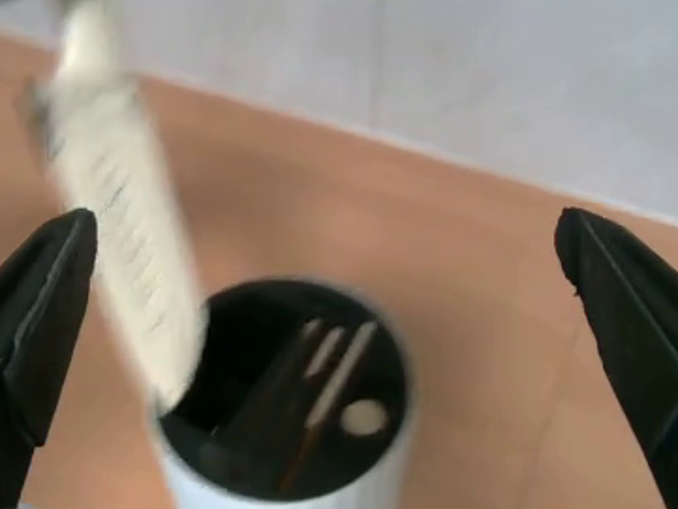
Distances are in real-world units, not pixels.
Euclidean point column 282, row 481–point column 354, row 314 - 110 millimeters.
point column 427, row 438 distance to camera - 549 millimeters.
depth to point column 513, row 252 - 728 millimeters.
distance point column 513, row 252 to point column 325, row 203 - 236 millimeters.
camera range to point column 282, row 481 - 307 millimeters.
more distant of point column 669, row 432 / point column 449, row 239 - Point column 449, row 239.
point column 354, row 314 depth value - 376 millimeters.
